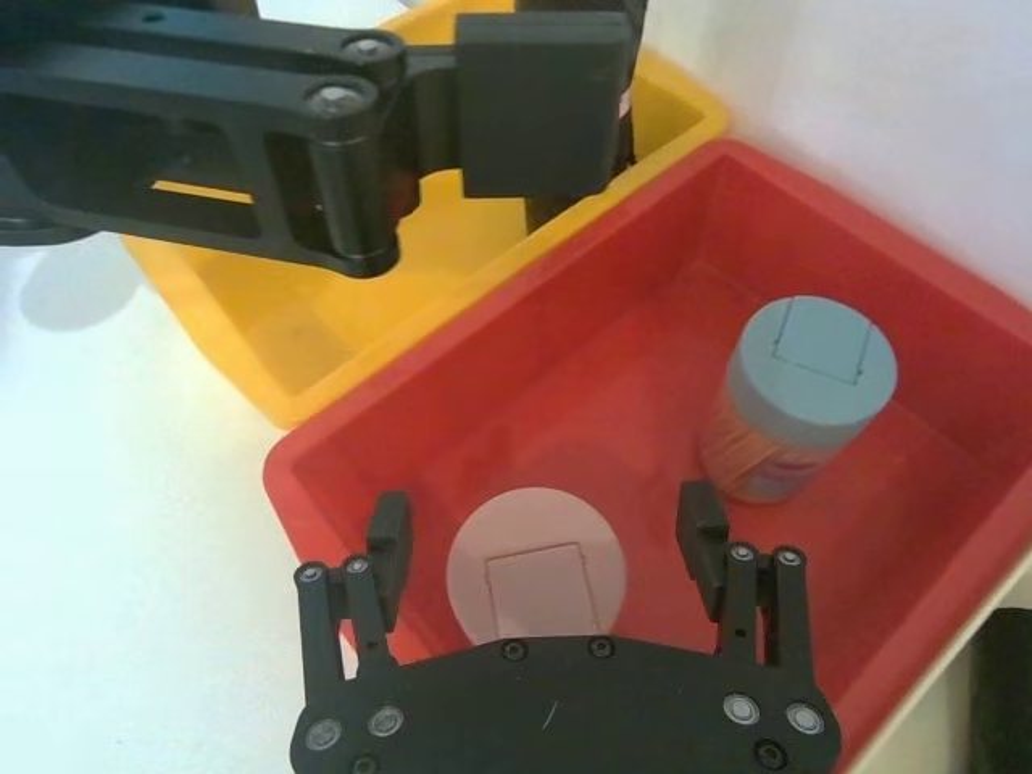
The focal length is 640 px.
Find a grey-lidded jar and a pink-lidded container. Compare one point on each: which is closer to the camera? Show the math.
Grey-lidded jar: at (800, 397), depth ≈ 19.8 cm
Pink-lidded container: at (536, 568), depth ≈ 17.5 cm
Comparison: 17.5 < 19.8
Closer to the camera: pink-lidded container
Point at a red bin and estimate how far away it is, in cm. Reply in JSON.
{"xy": [370, 420], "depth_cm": 22.5}
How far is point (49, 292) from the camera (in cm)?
33.9
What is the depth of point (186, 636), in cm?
25.3
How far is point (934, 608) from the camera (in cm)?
17.4
